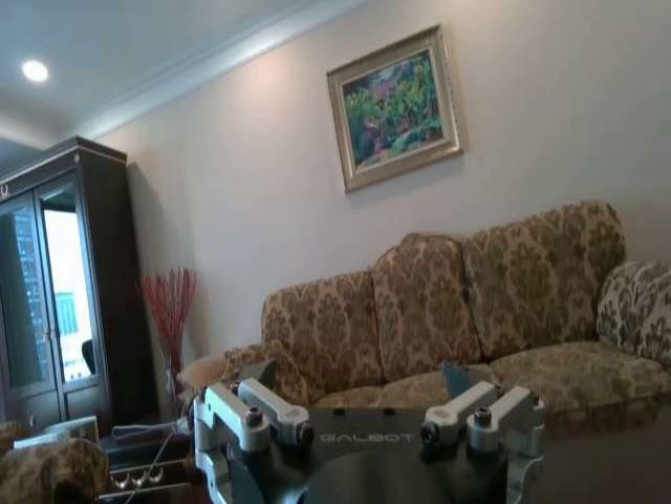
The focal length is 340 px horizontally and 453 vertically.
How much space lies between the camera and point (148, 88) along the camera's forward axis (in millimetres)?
2781

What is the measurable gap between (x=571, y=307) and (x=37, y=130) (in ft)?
13.41

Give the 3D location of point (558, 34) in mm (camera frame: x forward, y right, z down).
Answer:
(2020, 1311, -996)

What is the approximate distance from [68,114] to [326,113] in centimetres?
235.3

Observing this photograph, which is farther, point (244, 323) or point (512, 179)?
point (244, 323)

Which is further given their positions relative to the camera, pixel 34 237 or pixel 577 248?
pixel 34 237

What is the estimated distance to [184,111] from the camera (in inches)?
107.15

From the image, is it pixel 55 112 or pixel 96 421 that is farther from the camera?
pixel 55 112

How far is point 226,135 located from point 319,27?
0.91m

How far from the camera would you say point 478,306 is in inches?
70.86

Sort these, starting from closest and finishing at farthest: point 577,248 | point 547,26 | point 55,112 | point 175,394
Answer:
point 577,248 → point 547,26 → point 175,394 → point 55,112

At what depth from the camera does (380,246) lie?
227.5 cm

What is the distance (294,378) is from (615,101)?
7.068ft

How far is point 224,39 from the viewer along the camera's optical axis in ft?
8.44

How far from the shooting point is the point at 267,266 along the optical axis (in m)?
2.49

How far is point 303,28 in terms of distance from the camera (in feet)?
8.05

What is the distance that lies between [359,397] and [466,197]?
114.9 cm

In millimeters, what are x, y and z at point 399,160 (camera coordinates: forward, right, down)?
(2256, 405, -480)

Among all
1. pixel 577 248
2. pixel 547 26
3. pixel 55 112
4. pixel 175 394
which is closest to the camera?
pixel 577 248

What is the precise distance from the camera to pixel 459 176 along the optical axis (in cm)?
215.9

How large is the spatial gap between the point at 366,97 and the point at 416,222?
2.370 feet

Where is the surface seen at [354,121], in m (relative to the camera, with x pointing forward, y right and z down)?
(2.330, 0.111, -0.695)

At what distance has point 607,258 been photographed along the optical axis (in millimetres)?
1649
